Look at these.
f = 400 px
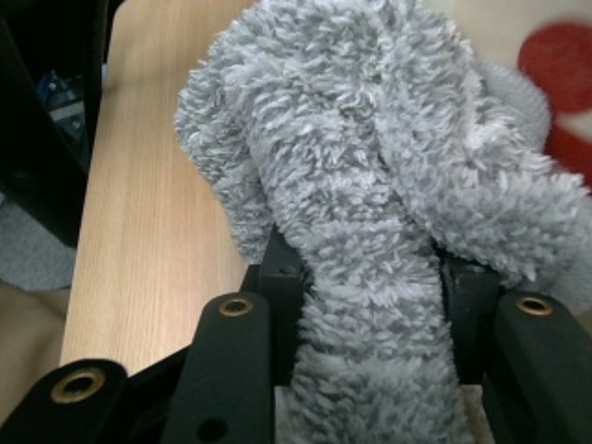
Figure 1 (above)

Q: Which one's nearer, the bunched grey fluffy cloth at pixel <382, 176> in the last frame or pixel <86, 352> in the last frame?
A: bunched grey fluffy cloth at pixel <382, 176> in the last frame
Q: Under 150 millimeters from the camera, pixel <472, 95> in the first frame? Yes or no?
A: Yes
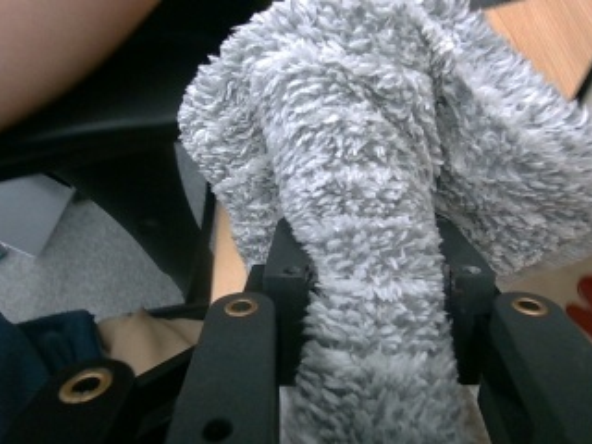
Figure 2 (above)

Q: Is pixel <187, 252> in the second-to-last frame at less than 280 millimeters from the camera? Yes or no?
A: Yes
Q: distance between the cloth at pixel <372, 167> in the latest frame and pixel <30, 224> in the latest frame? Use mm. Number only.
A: 1460
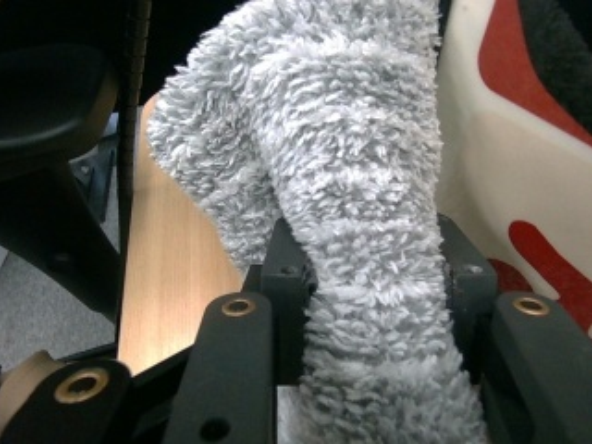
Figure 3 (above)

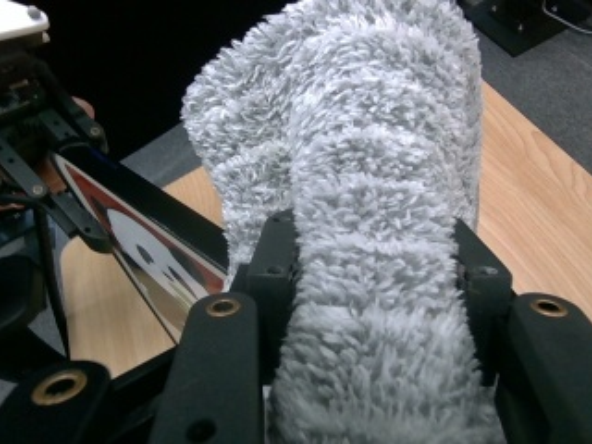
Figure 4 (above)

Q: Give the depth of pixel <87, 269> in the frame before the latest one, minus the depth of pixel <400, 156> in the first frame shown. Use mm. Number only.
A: 277
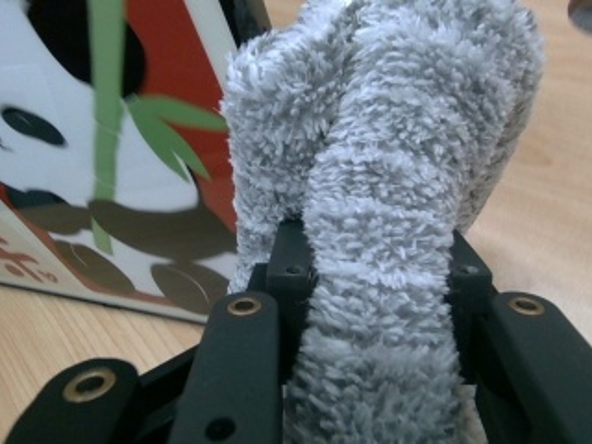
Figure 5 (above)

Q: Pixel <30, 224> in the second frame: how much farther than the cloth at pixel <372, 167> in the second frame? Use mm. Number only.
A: 1205
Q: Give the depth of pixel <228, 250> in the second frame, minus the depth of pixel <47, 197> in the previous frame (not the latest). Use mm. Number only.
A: 70
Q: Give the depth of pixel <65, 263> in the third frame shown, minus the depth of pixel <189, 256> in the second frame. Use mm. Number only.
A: -72
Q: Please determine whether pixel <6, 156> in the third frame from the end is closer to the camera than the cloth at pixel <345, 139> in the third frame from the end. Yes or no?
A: No
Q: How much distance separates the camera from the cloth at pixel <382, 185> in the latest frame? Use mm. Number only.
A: 80
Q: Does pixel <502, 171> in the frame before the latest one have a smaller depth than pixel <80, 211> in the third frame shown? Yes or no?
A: No
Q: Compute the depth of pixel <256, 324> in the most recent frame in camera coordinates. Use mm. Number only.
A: 69
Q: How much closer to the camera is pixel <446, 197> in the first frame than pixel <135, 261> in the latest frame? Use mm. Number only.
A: 109
